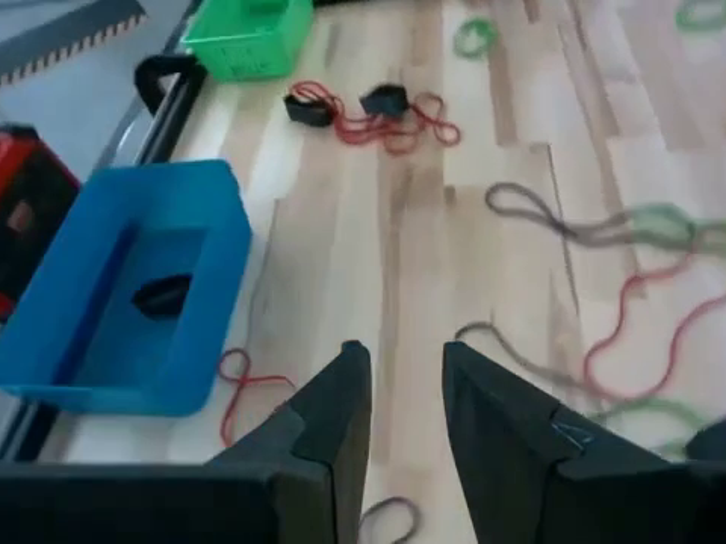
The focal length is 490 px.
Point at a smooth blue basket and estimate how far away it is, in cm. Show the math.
Pixel: (83, 355)
Edges: (45, 258), (231, 309)
Size in the image = sqrt((231 - 45)^2 + (309 - 258)^2) = 193 px
Actual size ≈ 13.7 cm
Depth = focal length * actual size / size in the image = 490 * 13.7 / 193 = 34.8 cm
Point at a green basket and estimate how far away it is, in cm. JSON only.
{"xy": [253, 43], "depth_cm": 49.5}
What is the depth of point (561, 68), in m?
0.458
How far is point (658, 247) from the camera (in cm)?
33.4
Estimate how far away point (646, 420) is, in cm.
27.4
